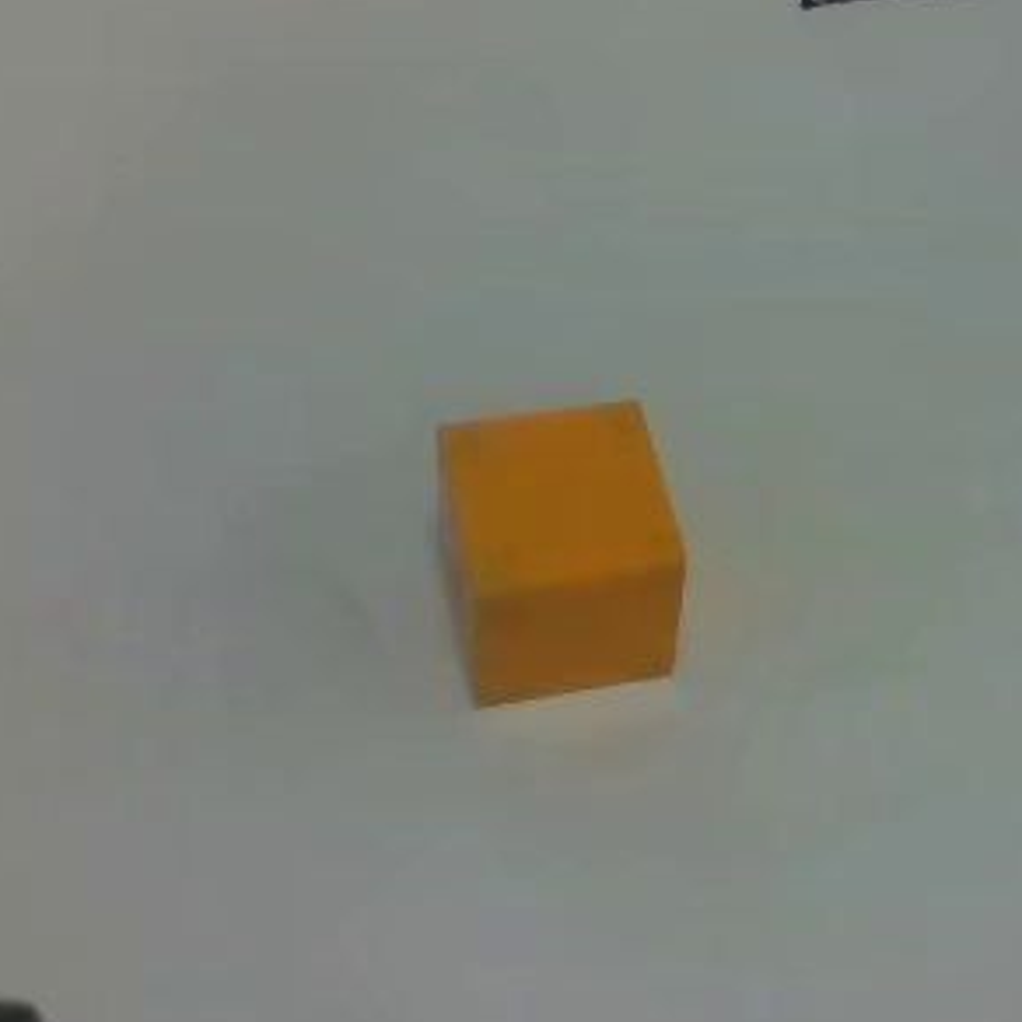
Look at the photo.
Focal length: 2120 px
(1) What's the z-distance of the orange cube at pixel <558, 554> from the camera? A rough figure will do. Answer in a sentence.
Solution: The photo places the orange cube at pixel <558, 554> at a depth of 15 in.
